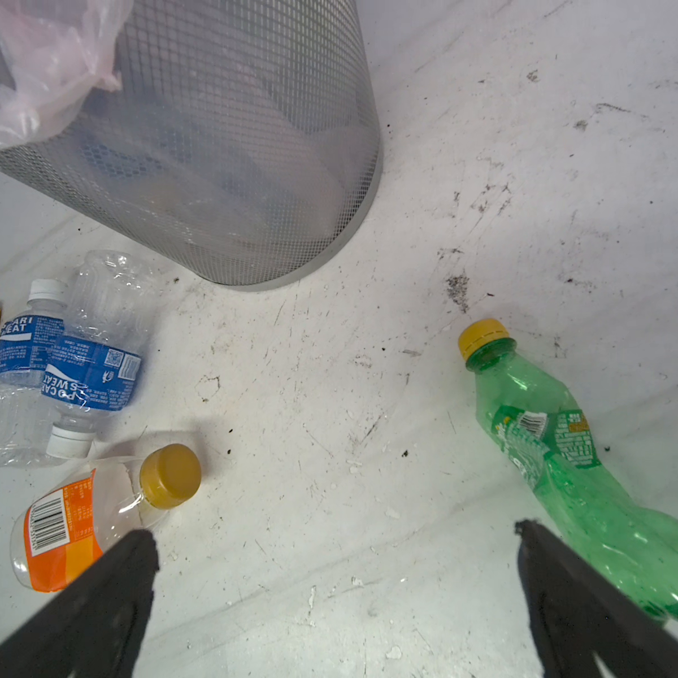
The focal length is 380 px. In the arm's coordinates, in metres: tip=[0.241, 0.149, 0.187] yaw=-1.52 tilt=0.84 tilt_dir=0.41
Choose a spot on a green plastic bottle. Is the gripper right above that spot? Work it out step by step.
Green plastic bottle: at (663, 566)
Spot straight below the gripper: (426, 489)
Gap right in the picture ≈ 0.100 m
Gap up in the picture ≈ -0.020 m
Picture right, in the arm's axes = (cos(yaw), sin(yaw)) = (cos(-1.52), sin(-1.52)) = (0.051, -0.999)
Picture up, in the arm's axes = (-sin(yaw), cos(yaw)) = (0.999, 0.051)
Move = gap right · picture right + gap up · picture up = 0.100 · (0.051, -0.999) + (-0.020) · (0.999, 0.051) = (-0.015, -0.101) m
New position = tip + move = (0.241, 0.149) + (-0.015, -0.101) = (0.226, 0.048) m
Length of the move = √((-0.015)² + (-0.101)²) = 0.102 m
Lined up (within 0.02 m)? 0.102 ≥ 0.02, so no
